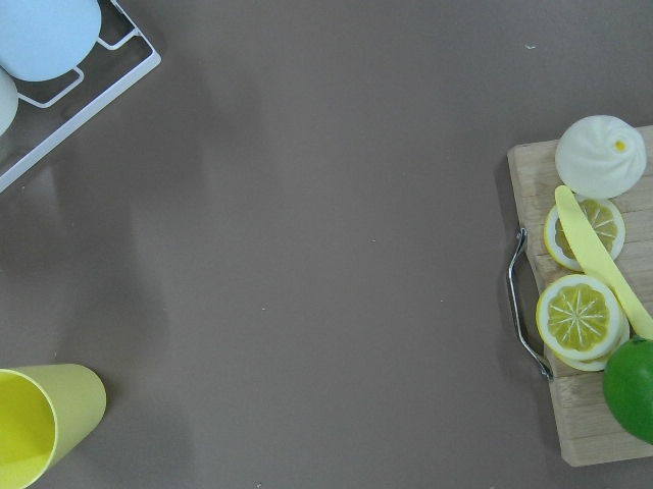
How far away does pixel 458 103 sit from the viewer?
1.230 feet

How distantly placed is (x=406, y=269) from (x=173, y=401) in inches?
8.09

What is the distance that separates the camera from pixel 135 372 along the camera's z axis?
36.6cm

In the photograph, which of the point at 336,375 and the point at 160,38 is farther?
the point at 160,38

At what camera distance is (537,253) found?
34.8 cm

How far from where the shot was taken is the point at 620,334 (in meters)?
0.32

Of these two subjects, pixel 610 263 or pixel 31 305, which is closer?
pixel 610 263

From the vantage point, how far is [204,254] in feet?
1.22

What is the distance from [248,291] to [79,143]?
184 millimetres

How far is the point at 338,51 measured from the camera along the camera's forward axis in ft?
1.25

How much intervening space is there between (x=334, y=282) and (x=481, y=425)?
15.3 centimetres

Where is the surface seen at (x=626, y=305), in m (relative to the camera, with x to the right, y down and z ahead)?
(0.209, 0.040, 0.329)

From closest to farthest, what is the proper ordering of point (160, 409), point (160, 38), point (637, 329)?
point (637, 329)
point (160, 409)
point (160, 38)

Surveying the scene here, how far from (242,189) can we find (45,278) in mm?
171

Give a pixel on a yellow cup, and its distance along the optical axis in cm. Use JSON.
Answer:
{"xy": [42, 418], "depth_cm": 35.6}

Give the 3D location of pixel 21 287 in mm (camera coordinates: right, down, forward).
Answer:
(-242, 32, 375)

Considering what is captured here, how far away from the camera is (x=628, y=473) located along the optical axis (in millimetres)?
348

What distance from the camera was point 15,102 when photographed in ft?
1.03
